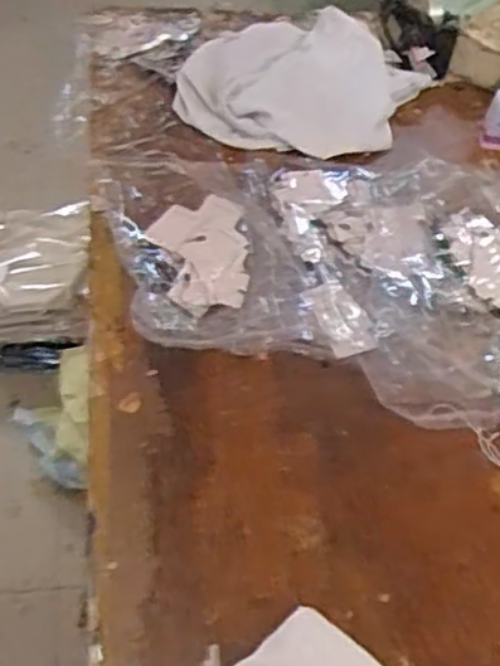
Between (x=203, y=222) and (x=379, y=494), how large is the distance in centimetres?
40.1

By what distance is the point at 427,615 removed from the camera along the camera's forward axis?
759 millimetres

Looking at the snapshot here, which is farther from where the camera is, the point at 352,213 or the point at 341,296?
the point at 352,213

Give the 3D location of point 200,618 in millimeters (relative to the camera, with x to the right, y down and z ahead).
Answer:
(-45, 254, 729)

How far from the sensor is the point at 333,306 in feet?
3.063

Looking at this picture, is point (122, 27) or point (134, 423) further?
point (122, 27)

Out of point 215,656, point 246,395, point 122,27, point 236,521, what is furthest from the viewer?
point 122,27

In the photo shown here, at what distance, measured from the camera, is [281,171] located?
108.3cm

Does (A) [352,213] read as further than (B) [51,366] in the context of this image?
No

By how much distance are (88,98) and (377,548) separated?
2.374 ft

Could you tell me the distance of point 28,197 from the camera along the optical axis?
2.062 m

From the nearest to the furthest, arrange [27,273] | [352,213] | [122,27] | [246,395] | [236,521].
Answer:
[236,521] < [246,395] < [352,213] < [122,27] < [27,273]

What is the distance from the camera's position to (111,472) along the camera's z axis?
80.0 centimetres

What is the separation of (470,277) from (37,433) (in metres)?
0.951

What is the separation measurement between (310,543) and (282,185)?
482 millimetres

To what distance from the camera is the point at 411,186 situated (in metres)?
1.086

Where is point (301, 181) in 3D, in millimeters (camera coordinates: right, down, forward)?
(70, -207, 1072)

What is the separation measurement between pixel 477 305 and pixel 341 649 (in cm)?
43.9

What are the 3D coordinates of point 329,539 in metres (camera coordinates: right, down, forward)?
(0.076, 0.199, 0.793)

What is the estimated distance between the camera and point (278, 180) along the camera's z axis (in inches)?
41.80

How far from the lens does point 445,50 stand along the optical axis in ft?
3.904

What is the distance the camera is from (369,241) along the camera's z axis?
1009mm

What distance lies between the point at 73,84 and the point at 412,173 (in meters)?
0.510
